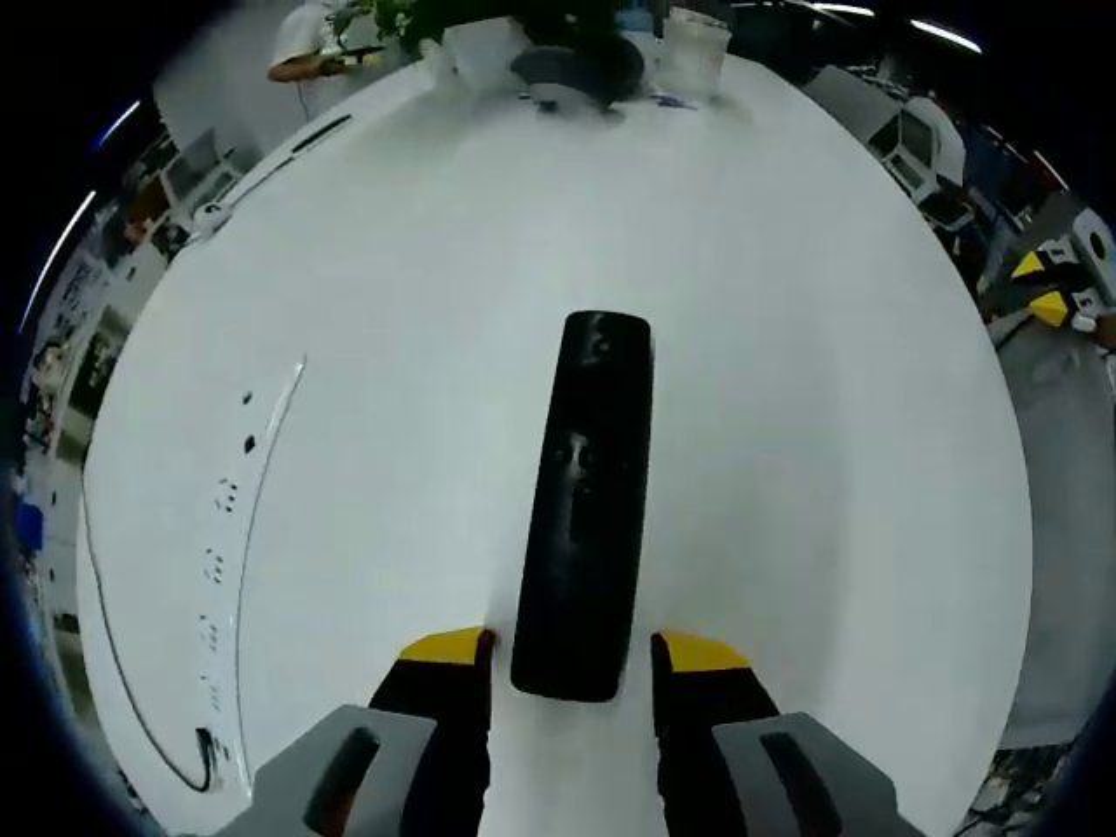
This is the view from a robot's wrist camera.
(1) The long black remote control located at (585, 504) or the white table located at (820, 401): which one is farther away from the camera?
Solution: the white table
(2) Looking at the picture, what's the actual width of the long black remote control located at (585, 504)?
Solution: 1.6 in
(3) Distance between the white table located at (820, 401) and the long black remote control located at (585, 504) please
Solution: 5.4 in
